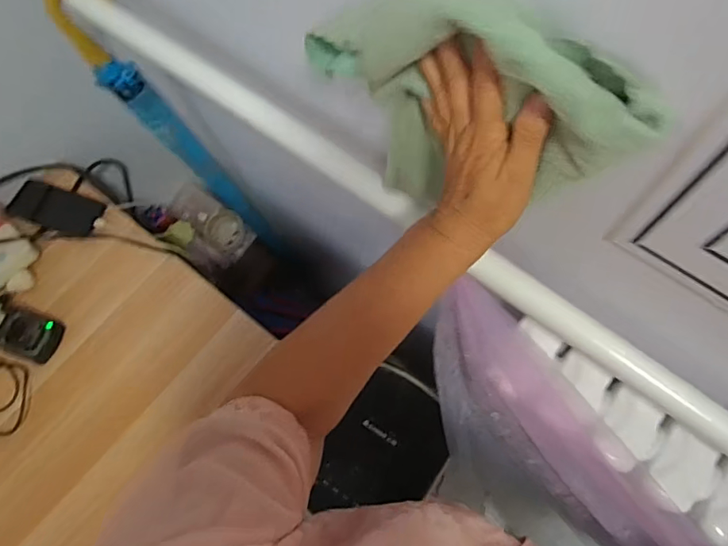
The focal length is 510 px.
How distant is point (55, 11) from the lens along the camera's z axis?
0.651 metres

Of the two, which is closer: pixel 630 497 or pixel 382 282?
pixel 382 282

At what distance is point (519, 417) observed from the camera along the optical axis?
530mm

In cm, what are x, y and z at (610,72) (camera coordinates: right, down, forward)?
(13.4, -10.8, 27.7)

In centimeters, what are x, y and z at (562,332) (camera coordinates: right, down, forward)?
(19.8, 6.0, 49.4)

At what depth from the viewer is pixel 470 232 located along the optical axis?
36.3 centimetres

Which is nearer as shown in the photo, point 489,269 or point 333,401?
point 333,401

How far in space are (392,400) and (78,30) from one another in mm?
703

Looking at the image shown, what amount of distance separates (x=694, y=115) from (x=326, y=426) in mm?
325

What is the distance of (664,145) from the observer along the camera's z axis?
0.298 metres

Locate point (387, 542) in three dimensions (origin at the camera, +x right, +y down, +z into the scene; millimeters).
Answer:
(15, 166, 302)

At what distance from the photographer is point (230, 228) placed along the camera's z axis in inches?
45.99

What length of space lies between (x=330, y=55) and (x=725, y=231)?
30.0 cm

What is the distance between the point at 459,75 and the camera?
0.342 m

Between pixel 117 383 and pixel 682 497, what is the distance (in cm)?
73.4

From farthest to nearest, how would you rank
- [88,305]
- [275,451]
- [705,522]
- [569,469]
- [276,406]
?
[88,305], [569,469], [705,522], [276,406], [275,451]

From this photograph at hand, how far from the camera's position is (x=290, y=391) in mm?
381

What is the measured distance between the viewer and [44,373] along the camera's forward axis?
2.520 feet

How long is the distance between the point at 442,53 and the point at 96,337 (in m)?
0.686

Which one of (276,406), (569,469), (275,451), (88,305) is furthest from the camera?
(88,305)

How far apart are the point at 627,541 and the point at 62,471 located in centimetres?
74.9

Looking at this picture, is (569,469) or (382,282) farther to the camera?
(569,469)

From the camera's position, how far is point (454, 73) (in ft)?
1.126
